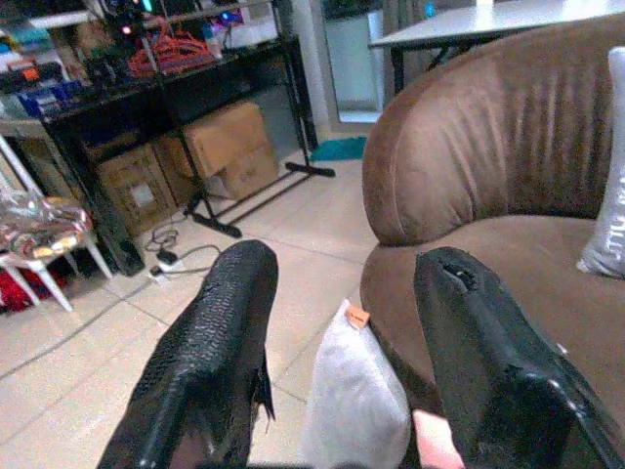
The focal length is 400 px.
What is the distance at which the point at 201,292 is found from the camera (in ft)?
0.241

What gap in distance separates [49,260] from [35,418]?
55.2 cm

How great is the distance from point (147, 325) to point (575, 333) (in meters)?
1.283

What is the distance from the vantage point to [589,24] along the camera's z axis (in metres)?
0.812

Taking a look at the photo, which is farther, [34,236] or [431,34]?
[34,236]

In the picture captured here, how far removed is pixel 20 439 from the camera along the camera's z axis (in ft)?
3.600

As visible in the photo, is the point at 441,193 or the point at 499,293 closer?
the point at 499,293

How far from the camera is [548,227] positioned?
830mm

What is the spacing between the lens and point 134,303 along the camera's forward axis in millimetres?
1511

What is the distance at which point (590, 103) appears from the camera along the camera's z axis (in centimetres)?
78.3

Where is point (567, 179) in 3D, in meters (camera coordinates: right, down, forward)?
(0.514, -0.112, 0.827)

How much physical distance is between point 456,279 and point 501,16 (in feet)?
4.551

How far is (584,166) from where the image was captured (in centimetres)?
80.4

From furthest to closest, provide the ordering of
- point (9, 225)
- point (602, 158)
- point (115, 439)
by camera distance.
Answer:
point (9, 225) > point (602, 158) > point (115, 439)

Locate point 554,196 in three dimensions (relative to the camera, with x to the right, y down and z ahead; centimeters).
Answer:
(50.2, -7.8, 85.5)

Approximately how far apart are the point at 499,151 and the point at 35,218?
149.1 centimetres

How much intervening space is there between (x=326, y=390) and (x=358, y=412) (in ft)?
0.282

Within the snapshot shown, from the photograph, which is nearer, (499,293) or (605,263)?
(499,293)

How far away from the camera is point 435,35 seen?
1078mm

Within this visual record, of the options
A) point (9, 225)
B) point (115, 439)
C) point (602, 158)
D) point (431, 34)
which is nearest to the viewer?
point (115, 439)

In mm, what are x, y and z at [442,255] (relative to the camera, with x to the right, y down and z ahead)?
(30, 5, 97)

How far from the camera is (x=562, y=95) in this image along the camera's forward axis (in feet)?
2.633

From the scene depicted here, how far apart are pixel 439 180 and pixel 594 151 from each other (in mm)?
299
